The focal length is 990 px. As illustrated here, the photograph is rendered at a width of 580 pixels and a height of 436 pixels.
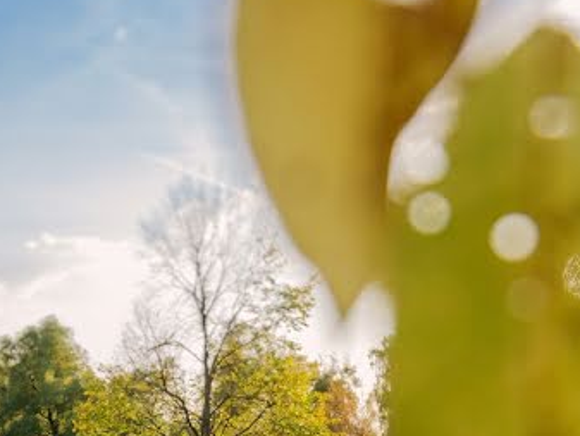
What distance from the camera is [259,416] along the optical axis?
954cm

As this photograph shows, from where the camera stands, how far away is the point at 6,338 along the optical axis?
42.6 ft

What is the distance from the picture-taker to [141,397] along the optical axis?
34.3ft

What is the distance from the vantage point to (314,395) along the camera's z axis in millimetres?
536

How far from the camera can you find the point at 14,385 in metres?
12.4

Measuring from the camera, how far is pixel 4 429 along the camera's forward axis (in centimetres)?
1494
